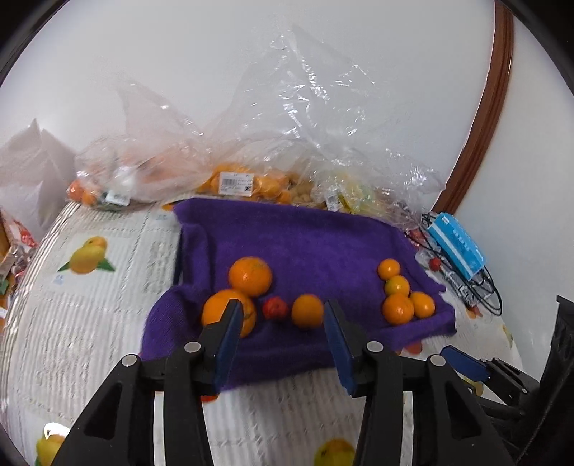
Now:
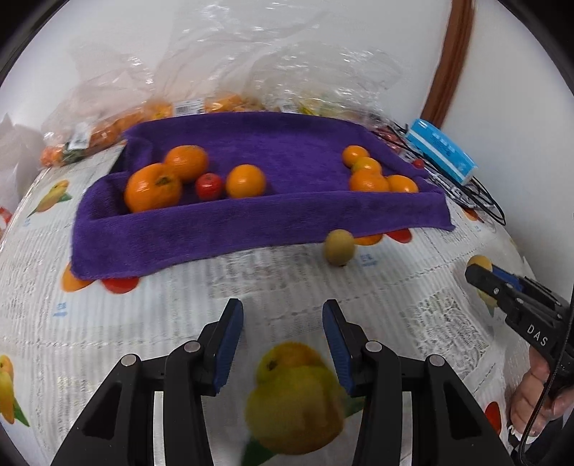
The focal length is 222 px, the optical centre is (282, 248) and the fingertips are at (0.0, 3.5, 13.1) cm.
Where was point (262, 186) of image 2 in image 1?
[321, 318]
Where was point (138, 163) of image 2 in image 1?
[196, 260]
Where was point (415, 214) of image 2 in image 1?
[428, 329]
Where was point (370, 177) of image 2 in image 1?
[400, 302]
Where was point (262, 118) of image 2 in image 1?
[309, 215]
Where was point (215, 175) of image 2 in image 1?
[282, 301]
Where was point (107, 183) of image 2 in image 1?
[176, 294]
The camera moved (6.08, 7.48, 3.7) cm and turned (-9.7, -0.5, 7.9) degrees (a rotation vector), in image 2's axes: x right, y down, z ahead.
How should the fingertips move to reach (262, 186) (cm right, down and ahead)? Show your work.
In image 1: (321, 318)
Lens distortion: small
Without the rotation = (321, 318) rotated by (9.7, 0.5, -7.9) degrees = (328, 273)
Shift in y = 273 - 186 = 87 px
Pixels from centre = 273 - 248 = 25 px
Depth = (focal length * move down - pixels from centre * move ahead) / shift = (222 * 7.48 - 25 * 3.7) / 87 = (1660.56 - 92.5) / 87 = 1568.06 / 87 = 18.0 cm
Right of the camera: about -1.7 cm
Down from the camera: about -5.2 cm
Offset = (right, down, depth) - fingertips = (-1.7, -5.2, 18.0) - (0.0, 3.5, 13.1) = (-1.7, -8.7, 4.9) cm
Is that point where the fingertips would close? no
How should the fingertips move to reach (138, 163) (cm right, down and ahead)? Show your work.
In image 1: (196, 260)
Lens distortion: too large to triangulate
Depth: about 18.0 cm
Right of the camera: about -14.9 cm
Down from the camera: about -8.8 cm
Offset = (right, down, depth) - fingertips = (-14.9, -8.8, 18.0) - (0.0, 3.5, 13.1) = (-14.9, -12.3, 4.9) cm
Is that point where the fingertips would close? no
